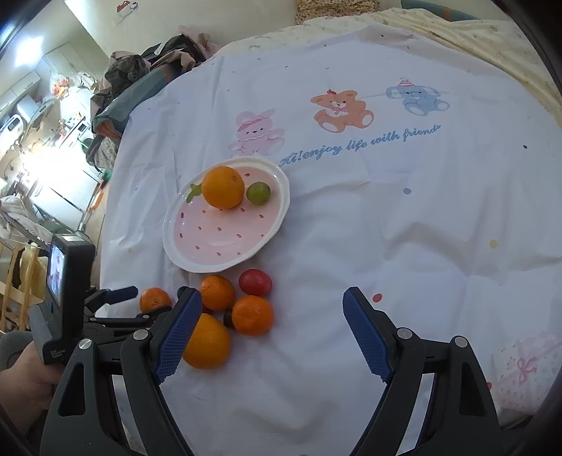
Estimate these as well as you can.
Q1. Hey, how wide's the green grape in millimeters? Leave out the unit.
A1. 33

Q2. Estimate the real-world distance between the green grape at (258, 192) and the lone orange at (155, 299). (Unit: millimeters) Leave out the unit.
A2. 198

